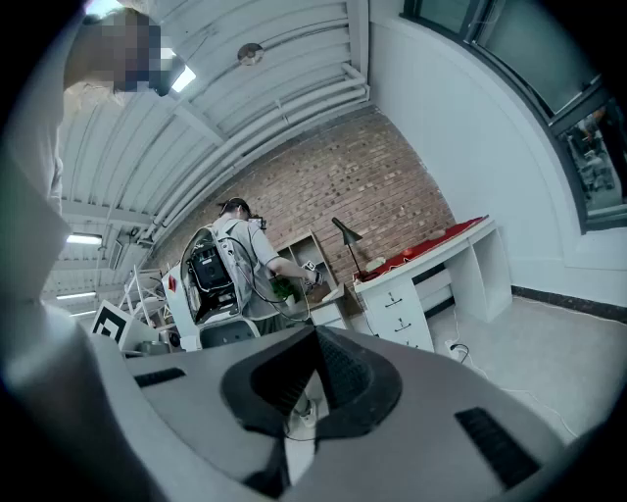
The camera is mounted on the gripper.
Along the viewing direction, how far away is pixel (420, 285)?
=> 1.15 m.
Estimate the distance between the camera and pixel (329, 316).
=> 1.06 m.
camera to pixel (429, 198) distance pls
=> 1.26 m.
How far is pixel (224, 152) from where the picture was taken?
=> 1.28 m.
Is the camera more than 0.9 m away from pixel (383, 232)? Yes or no?
=> Yes.
